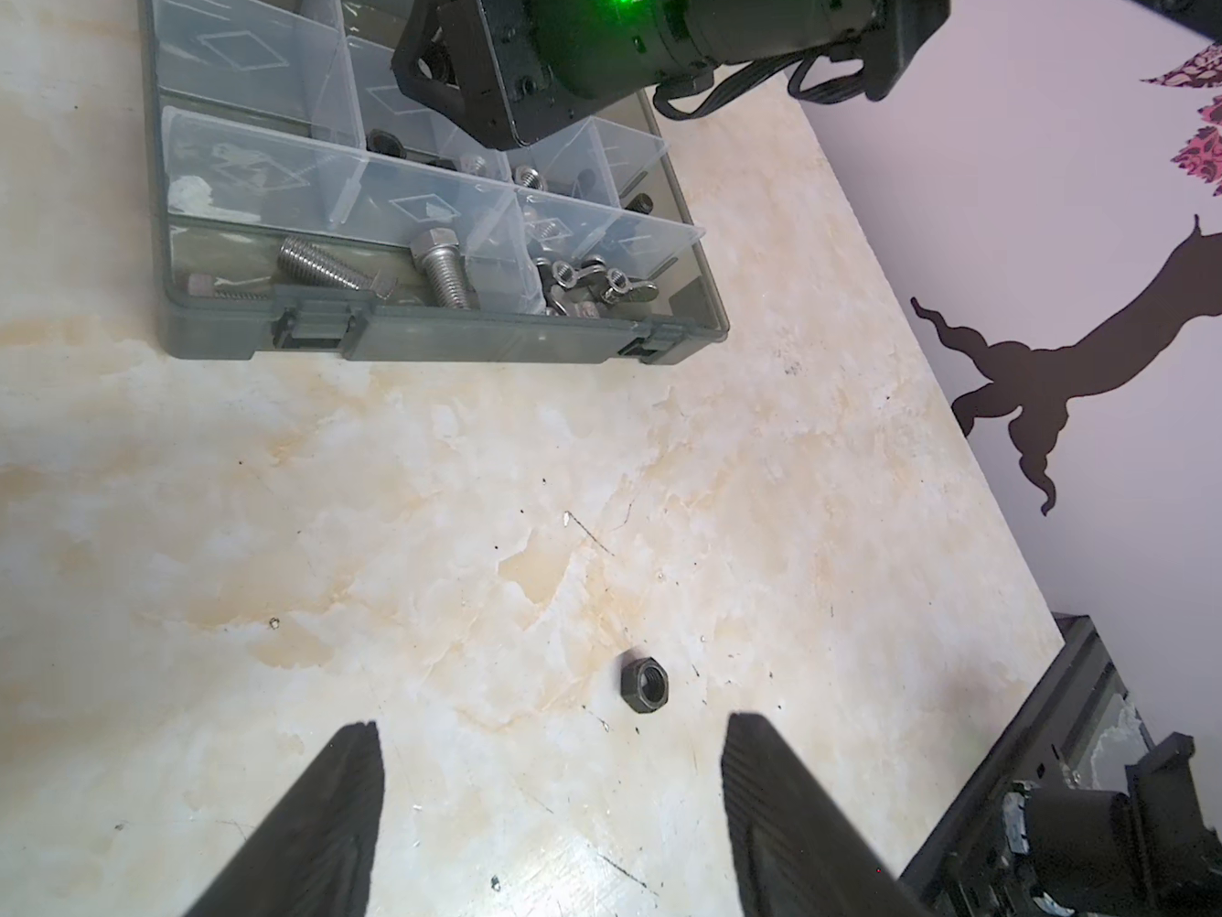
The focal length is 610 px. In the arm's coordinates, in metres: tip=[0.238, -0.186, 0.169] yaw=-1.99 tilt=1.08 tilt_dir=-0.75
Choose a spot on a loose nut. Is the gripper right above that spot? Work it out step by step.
Loose nut: pixel (645, 692)
Where the gripper would land: (300, 778)
Gap right in the image ≈ 0.154 m
Gap up in the image ≈ 0.033 m
Image right, in the arm's axes = (cos(yaw), sin(yaw)) = (cos(-1.99), sin(-1.99)) = (-0.407, -0.913)
Image up, in the arm's axes = (-sin(yaw), cos(yaw)) = (0.913, -0.407)
Move = gap right · image right + gap up · image up = 0.154 · (-0.407, -0.913) + 0.033 · (0.913, -0.407) = (-0.033, -0.154) m
Target = tip + move = (0.238, -0.186) + (-0.033, -0.154) = (0.205, -0.340) m
Distance to move = √((-0.033)² + (-0.154)²) = 0.157 m
Lined up (within 0.02 m)? 0.157 ≥ 0.02, so no
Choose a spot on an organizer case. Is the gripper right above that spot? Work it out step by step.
Organizer case: pixel (477, 344)
Where the gripper would land: (300, 778)
Gap right in the image ≈ 0.044 m
Gap up in the image ≈ 0.167 m
Image right, in the arm's axes = (cos(yaw), sin(yaw)) = (cos(-1.99), sin(-1.99)) = (-0.407, -0.913)
Image up, in the arm's axes = (-sin(yaw), cos(yaw)) = (0.913, -0.407)
Move = gap right · image right + gap up · image up = 0.044 · (-0.407, -0.913) + 0.167 · (0.913, -0.407) = (0.135, -0.108) m
Target = tip + move = (0.238, -0.186) + (0.135, -0.108) = (0.373, -0.294) m
Distance to move = √(0.135² + (-0.108)²) = 0.173 m
Lined up (within 0.02 m)? 0.173 ≥ 0.02, so no
